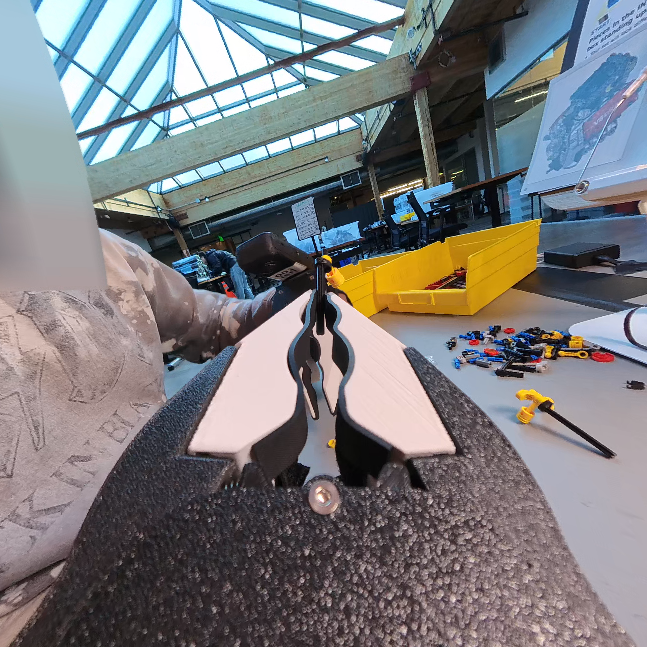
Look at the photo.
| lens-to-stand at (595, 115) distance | 11 in. |
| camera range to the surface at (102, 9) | 153 in. |
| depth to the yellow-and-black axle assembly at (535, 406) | 9 in. |
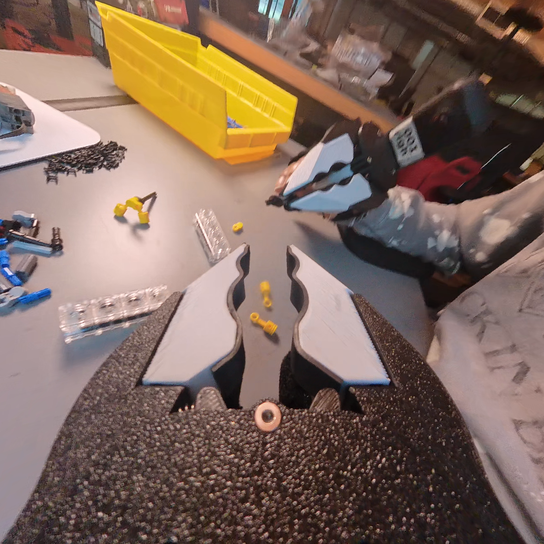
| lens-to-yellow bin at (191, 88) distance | 13 in. |
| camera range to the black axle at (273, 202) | 6 in. |
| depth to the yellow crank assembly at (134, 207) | 9 in. |
